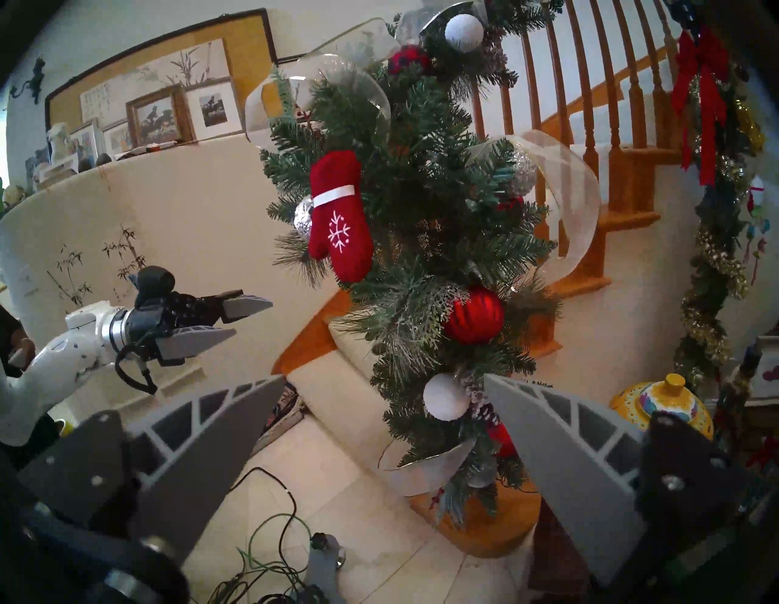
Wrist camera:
Which side of the frame, right or left, would you cut away to lose the red ball seen at (474, 321) while keeping the ornament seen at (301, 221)?

right

If the red ball seen at (474, 321) should be pushed away from the mitten, do the fingers go on its right or left side in the camera image?

left

If a spotlight sweeping sideways lit the ornament first and then the white ball seen at (445, 397), which way was it moving, right or left?

right

In top-left-origin pixel coordinates, would checking whether the y of the mitten exceeds the y of the white ball seen at (445, 397) return true?

no

If y increases upward from the bottom of the image, is the y of the ornament minus the y of the white ball seen at (445, 397) positive or negative?

positive

